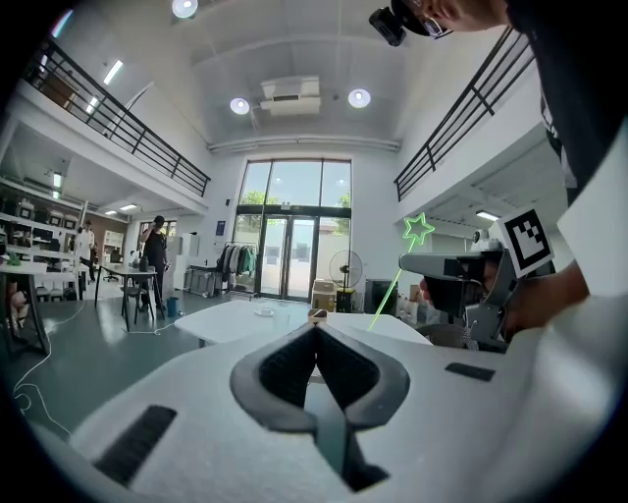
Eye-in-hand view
**Question:** What's the range from the camera to point (229, 174)? Use feet. Format: JSON
**Answer:** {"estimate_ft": 15}

**Question:** Quick one: depth of point (427, 251)? Use feet. Format: JSON
**Answer:** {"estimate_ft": 13}

**Question:** What's the distance to point (298, 282) from the camera position? Use feet. Format: JSON
**Answer:** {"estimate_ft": 14}

**Question:** Find the distance between point (382, 278) and the camera. Use feet. Format: JSON
**Answer:** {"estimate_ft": 13}

